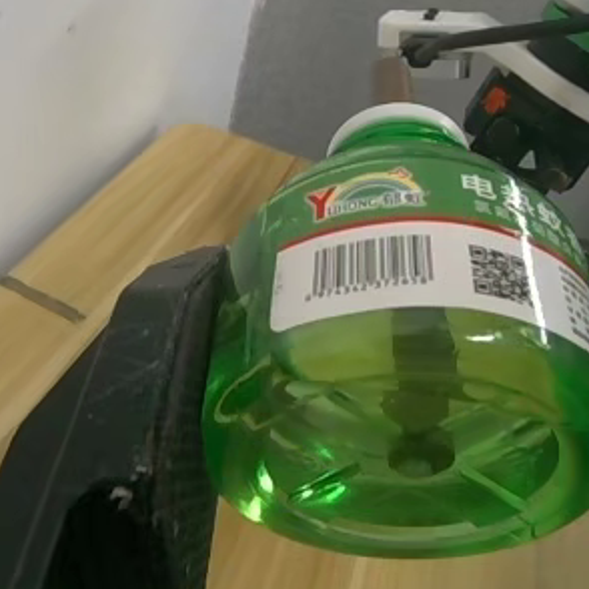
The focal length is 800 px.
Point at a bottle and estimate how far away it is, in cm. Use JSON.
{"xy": [411, 395], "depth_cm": 6.9}
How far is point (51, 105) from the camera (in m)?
0.388
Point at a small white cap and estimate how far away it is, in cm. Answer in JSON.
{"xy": [389, 111], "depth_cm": 11.0}
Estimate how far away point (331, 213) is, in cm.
7.9
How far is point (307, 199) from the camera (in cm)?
8.2
